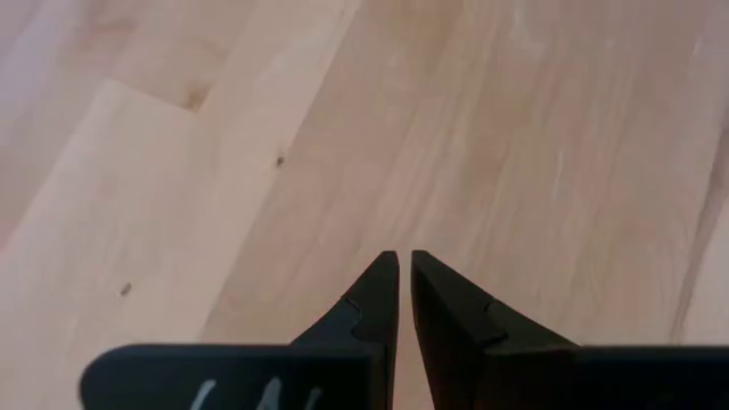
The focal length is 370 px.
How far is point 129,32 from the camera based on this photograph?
17.8 centimetres

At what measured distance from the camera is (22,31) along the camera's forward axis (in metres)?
0.176

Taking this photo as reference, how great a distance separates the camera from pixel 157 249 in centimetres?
16.1

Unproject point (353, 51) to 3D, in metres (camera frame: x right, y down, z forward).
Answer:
(-0.007, -0.078, 0.182)

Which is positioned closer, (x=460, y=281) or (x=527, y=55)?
(x=460, y=281)

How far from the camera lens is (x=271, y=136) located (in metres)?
0.173

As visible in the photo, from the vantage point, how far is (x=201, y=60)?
17.7 cm

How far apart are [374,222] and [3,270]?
0.161 m

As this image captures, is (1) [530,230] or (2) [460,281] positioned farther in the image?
(1) [530,230]

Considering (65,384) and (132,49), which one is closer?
(65,384)

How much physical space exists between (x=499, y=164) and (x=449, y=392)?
0.127m

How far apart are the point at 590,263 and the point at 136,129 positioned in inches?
8.64

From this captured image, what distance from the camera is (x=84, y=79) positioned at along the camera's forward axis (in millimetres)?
173

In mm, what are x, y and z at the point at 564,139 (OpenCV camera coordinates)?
(96, -34, 179)

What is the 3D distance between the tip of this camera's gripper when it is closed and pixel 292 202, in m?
0.076

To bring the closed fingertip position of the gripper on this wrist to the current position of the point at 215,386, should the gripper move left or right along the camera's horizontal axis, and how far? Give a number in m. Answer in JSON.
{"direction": "left", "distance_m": 0.025}

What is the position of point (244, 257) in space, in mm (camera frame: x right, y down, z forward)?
(-54, 22, 162)

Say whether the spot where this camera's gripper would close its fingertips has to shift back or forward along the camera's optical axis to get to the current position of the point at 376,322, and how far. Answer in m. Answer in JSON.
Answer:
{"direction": "back", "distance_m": 0.046}

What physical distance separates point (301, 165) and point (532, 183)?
0.109 m

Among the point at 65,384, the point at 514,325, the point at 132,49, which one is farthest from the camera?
the point at 132,49

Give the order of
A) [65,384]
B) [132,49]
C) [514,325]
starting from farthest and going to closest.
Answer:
[132,49]
[65,384]
[514,325]

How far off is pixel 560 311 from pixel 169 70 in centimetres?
21.5

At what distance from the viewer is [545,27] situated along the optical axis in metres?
0.189

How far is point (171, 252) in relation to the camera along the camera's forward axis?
0.530ft

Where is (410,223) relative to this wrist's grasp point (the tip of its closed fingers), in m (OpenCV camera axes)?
(0.010, -0.012, 0.059)

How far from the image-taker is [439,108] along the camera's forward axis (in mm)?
179

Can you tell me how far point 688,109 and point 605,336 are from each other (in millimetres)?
123
